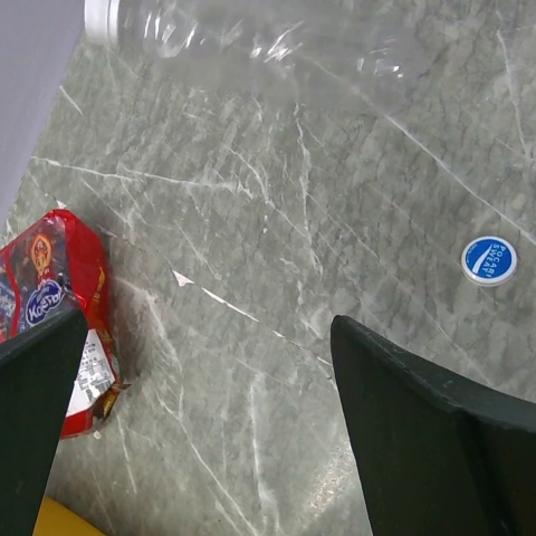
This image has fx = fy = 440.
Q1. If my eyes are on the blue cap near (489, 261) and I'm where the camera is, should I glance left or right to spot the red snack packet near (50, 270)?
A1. Left.

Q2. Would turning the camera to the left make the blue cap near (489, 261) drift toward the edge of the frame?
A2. Yes.

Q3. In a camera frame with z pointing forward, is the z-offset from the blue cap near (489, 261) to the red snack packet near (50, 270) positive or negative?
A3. Positive.

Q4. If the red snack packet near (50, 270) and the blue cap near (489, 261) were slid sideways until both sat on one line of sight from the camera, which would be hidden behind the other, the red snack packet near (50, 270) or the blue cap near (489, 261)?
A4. The red snack packet.

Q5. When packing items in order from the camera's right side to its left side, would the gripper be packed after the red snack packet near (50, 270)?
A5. No.

